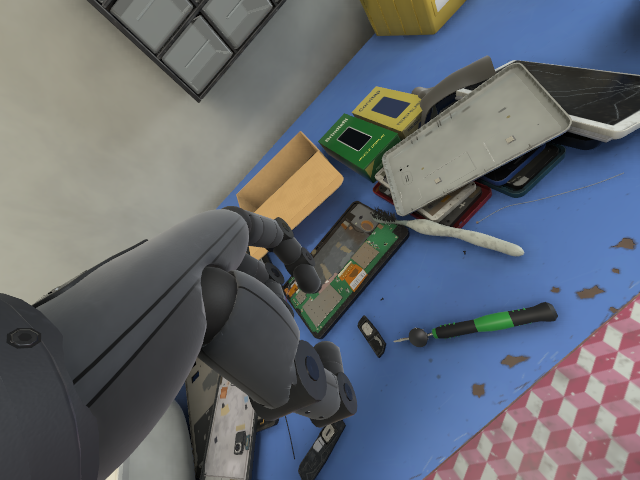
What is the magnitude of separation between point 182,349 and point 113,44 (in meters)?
0.659

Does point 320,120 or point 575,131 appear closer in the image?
point 575,131

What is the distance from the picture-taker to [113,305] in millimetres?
57

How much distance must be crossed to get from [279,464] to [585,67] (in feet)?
1.841

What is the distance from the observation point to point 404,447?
0.240 metres

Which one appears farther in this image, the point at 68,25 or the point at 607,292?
the point at 68,25

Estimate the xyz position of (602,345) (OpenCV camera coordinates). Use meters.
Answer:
(0.754, 0.282, 0.721)

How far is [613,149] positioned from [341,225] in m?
0.292

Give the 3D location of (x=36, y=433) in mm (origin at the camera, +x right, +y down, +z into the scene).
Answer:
(-40, 27, 38)

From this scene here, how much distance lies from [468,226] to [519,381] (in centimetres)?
15.2

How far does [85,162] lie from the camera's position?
0.556m

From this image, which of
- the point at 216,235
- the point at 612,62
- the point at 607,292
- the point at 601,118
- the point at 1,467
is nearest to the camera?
the point at 1,467

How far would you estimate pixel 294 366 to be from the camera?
9.6cm

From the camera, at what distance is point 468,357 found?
0.798ft

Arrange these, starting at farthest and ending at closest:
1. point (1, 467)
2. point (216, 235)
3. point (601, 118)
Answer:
point (601, 118) > point (216, 235) > point (1, 467)

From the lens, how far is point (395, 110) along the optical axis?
0.421 meters

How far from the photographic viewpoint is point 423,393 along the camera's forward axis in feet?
0.821

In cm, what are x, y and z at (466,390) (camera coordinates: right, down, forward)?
(12.6, 13.0, 23.3)

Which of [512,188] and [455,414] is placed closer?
[455,414]

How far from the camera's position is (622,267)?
213mm

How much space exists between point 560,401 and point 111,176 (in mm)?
1238

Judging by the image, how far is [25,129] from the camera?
1.615 ft

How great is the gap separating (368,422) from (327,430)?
4.6 centimetres
